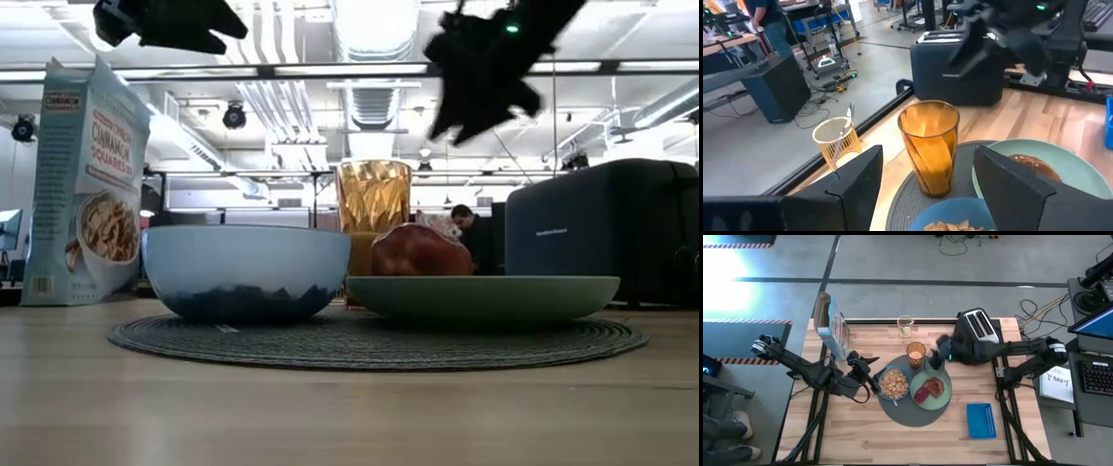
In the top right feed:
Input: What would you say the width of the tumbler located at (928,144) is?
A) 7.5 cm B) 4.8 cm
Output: A
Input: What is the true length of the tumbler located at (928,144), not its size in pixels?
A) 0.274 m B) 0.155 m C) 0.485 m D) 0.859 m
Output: B
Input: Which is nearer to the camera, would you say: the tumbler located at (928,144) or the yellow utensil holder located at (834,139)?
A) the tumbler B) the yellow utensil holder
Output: A
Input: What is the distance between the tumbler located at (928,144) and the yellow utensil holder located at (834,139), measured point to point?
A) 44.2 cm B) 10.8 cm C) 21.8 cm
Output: C
